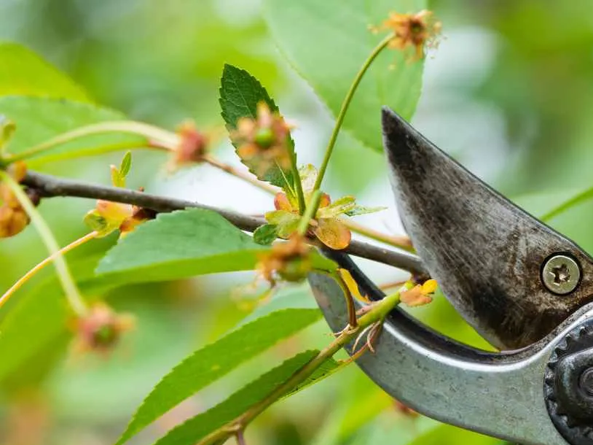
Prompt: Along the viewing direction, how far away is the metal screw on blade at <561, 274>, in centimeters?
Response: 28.5 cm

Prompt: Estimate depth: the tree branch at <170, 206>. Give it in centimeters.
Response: 27.7 cm

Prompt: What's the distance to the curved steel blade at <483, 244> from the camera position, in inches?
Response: 11.2 in

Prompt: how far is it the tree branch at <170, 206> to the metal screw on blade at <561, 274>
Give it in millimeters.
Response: 70 mm

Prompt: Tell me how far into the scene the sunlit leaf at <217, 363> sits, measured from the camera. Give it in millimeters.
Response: 275 mm

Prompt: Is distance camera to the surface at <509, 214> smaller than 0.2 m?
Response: No

